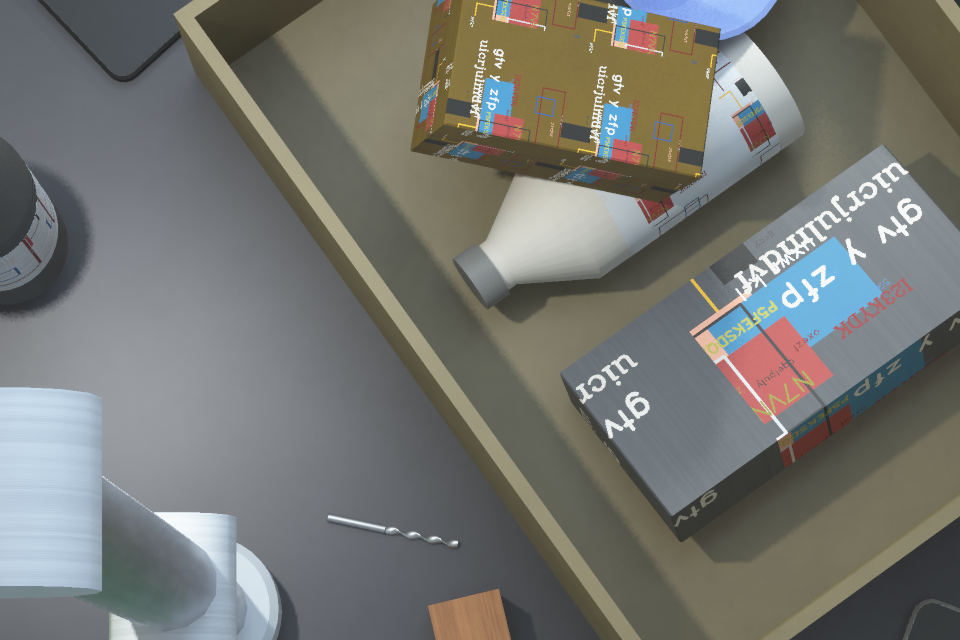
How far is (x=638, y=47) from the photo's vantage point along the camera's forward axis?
56.61 inches

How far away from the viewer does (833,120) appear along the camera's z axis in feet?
5.143

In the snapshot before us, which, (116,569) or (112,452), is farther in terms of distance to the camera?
(112,452)

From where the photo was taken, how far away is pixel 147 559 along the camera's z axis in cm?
110.8

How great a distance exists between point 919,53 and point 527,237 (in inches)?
8.53

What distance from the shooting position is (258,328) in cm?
155.3

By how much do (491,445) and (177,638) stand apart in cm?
19.0

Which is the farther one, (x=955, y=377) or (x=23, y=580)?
(x=955, y=377)

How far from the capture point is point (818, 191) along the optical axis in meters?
1.526

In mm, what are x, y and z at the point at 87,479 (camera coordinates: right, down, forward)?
(-117, 48, 933)

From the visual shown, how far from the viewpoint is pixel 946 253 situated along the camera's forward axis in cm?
150.0

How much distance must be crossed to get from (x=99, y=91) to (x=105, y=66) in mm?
14

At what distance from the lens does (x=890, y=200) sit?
59.72 inches

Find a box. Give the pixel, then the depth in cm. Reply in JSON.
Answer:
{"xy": [776, 343], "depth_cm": 149.8}

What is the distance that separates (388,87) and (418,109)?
0.344 ft

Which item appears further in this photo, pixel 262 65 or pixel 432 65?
pixel 262 65

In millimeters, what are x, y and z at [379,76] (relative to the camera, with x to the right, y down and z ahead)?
(-50, -122, 1570)

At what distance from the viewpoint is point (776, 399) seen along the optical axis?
148.6 cm
